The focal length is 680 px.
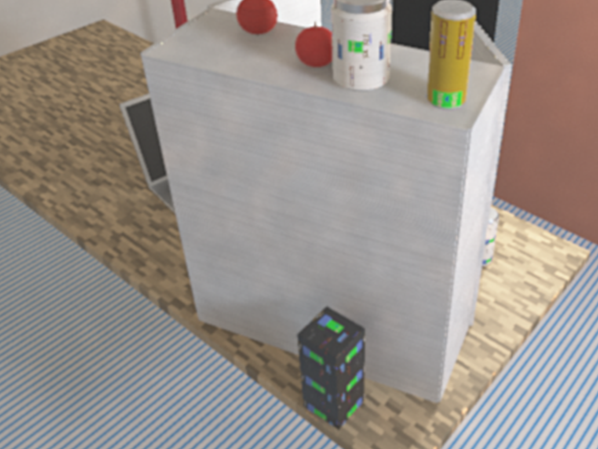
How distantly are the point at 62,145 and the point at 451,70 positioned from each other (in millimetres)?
1340

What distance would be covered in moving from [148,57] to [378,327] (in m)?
0.565

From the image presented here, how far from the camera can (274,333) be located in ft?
4.307

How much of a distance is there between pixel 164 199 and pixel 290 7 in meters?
0.620

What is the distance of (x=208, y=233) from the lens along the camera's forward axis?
1212 millimetres

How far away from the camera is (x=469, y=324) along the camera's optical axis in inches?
52.40

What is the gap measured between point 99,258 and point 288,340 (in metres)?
0.513

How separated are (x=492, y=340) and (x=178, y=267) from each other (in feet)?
2.225

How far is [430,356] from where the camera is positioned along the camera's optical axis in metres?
1.143

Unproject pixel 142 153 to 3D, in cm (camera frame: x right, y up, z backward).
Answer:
(-36.9, 17.1, -168.1)

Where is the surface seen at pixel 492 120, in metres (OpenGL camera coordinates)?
(0.282, 0.151, -0.962)

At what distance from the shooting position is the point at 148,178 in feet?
5.604

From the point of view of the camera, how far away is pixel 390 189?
0.953 m

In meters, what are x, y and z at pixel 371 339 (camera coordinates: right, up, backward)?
(0.126, -0.199, -1.189)

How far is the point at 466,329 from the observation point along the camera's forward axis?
51.68 inches

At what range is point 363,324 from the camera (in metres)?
1.173

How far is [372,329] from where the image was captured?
117.0cm

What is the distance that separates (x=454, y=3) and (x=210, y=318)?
818 mm
